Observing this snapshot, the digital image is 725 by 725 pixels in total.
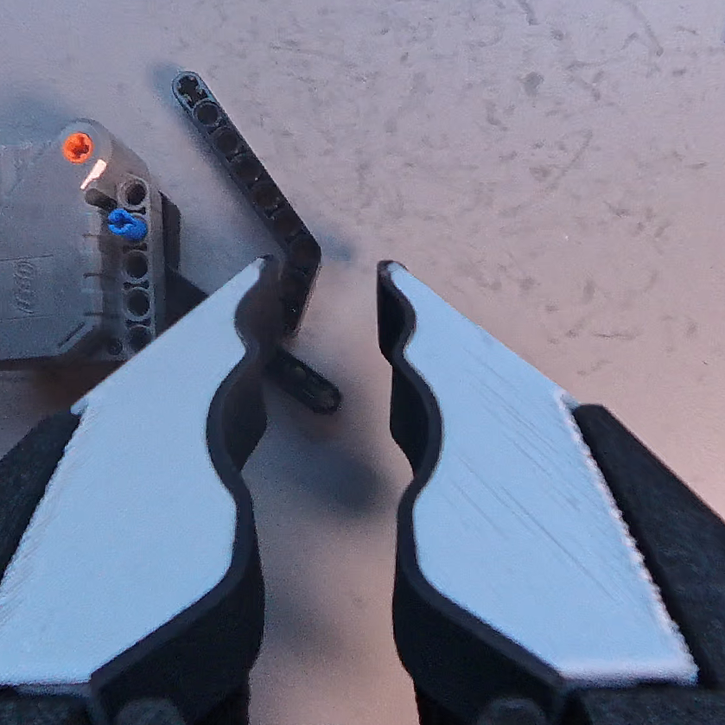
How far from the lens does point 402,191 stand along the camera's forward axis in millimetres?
166

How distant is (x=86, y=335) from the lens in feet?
0.459

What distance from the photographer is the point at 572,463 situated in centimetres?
8.8

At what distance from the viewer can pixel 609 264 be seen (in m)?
0.165

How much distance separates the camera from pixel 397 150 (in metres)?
0.167

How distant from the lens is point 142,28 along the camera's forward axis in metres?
0.168
